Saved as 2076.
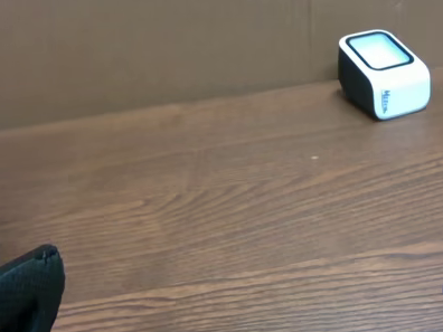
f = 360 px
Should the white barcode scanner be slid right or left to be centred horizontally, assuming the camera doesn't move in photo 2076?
left
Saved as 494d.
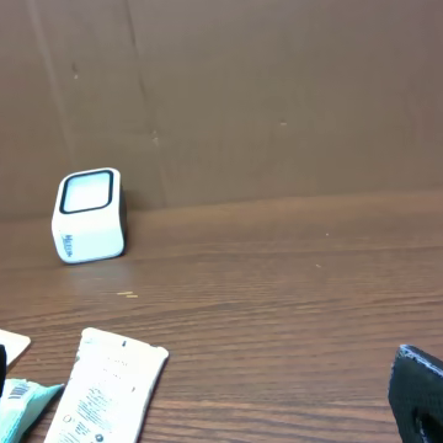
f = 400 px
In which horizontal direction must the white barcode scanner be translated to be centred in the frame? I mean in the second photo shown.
right
